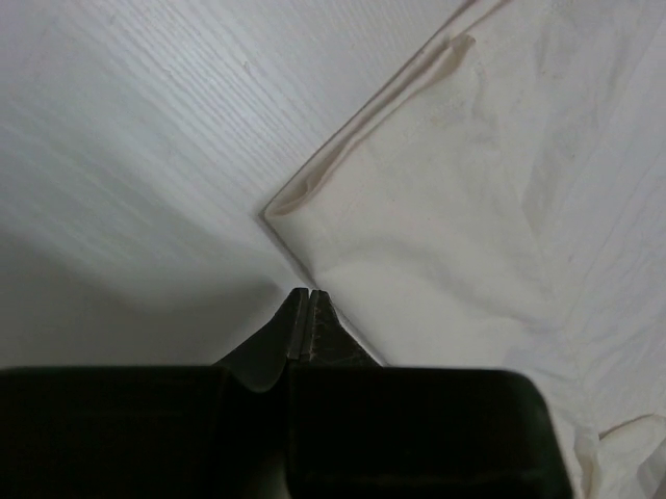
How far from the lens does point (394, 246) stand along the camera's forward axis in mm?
191

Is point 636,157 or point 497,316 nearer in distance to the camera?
point 497,316

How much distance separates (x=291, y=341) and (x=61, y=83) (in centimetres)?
9.2

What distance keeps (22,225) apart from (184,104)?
0.057 m

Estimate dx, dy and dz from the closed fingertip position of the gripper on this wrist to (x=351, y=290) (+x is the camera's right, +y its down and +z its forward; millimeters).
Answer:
(17, 0, 36)

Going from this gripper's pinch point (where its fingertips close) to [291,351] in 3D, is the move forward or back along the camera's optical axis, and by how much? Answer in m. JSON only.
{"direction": "back", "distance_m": 0.061}

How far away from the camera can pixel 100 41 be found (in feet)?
0.361

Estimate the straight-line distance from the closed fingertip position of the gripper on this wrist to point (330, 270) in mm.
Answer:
28

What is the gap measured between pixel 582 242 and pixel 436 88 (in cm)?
18.6

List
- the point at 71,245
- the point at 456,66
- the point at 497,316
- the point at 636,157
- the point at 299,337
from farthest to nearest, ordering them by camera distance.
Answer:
the point at 636,157 → the point at 497,316 → the point at 456,66 → the point at 71,245 → the point at 299,337

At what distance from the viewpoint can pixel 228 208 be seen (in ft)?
0.467

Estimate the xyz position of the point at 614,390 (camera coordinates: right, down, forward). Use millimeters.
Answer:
(295, 140, 412)

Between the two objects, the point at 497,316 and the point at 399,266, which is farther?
the point at 497,316

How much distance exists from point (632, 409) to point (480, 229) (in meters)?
0.406

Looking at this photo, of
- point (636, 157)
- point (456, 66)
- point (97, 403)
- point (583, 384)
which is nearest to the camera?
point (97, 403)

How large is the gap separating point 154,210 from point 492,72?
166 mm

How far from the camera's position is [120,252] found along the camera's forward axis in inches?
5.02

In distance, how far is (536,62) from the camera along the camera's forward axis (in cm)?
20.9

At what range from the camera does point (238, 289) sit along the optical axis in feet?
0.503

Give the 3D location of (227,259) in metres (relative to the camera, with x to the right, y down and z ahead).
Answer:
(-0.035, 0.002, 0.147)

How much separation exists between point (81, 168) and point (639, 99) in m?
0.339

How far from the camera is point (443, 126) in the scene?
7.32 inches

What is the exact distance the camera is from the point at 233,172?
14.0 cm

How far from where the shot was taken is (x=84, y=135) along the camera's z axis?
4.49 inches

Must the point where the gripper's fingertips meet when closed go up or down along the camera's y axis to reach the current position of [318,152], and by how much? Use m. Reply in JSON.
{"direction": "up", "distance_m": 0.055}

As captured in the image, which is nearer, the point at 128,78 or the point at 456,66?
the point at 128,78

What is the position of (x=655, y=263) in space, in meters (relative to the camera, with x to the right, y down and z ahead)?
(0.307, 0.009, 0.376)
